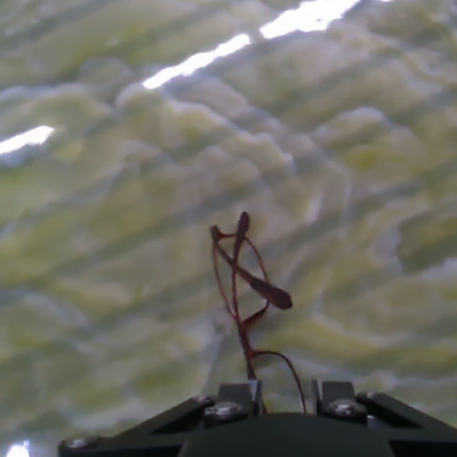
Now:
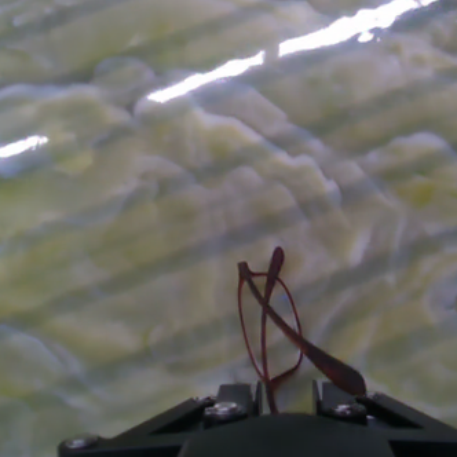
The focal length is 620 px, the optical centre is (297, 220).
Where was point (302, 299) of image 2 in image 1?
[267, 255]
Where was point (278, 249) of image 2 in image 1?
[244, 214]
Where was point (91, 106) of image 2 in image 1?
[79, 101]
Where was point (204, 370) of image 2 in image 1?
[189, 317]
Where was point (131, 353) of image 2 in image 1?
[126, 308]
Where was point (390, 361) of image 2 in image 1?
[342, 301]
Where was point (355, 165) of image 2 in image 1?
[307, 139]
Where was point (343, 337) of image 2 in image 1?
[303, 285]
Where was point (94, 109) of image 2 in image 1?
[81, 104]
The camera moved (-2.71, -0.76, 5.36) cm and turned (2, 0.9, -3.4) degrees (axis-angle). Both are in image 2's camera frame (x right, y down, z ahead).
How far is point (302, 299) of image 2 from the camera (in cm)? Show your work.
Same point in image 1: (267, 255)
Lens distortion: small
Corrected for the turn = (267, 255) rotated by (-2, -0.9, 3.4) degrees = (254, 275)
Disparity in x = 254 − 302 = -48 px
Pixels from centre = 254 − 297 = -43 px
Depth = (focal length × move right − pixels from centre × move ahead) ÷ disparity = (620 × (-2.71) − (-43) × 5.36) ÷ (-48) = (-1680.2 − (-230.48)) ÷ (-48) = -1449.72 ÷ (-48) = 30.2 cm
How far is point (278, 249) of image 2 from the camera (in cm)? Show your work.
Same point in image 1: (244, 214)
Lens distortion: small
Corrected for the turn = (244, 214) rotated by (-2, -0.9, 3.4) degrees = (234, 232)
Disparity in x = 234 − 278 = -44 px
Pixels from centre = 234 − 297 = -63 px
Depth = (focal length × move right − pixels from centre × move ahead) ÷ disparity = (620 × (-2.71) − (-63) × 5.36) ÷ (-44) = (-1680.2 − (-337.68)) ÷ (-44) = -1342.52 ÷ (-44) = 30.5 cm
